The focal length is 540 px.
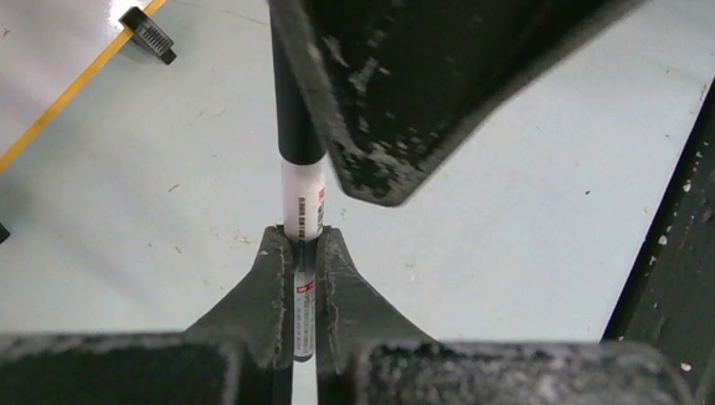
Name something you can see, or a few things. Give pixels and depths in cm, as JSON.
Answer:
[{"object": "black-capped marker", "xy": [301, 185], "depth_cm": 12.2}]

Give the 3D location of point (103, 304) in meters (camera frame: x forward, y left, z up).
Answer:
(0.299, 0.146, -0.059)

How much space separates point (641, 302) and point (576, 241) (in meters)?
0.041

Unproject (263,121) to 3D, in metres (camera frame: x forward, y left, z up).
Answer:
(0.321, 0.058, 0.050)

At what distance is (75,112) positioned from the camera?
0.330 metres

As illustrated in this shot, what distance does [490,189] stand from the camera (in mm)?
303

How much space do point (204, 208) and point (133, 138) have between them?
0.068 metres

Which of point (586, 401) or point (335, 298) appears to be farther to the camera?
point (335, 298)

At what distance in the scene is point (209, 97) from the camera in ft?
1.072

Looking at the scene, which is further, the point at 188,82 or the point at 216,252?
the point at 188,82

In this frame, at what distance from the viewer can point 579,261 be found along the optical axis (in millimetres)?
291

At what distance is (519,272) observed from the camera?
29.1 centimetres

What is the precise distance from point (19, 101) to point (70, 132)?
0.127ft

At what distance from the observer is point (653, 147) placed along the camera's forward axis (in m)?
0.304

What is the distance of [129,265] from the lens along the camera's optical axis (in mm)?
304

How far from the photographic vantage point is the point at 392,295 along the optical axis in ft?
0.959

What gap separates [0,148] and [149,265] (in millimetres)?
111

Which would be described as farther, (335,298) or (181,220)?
(181,220)
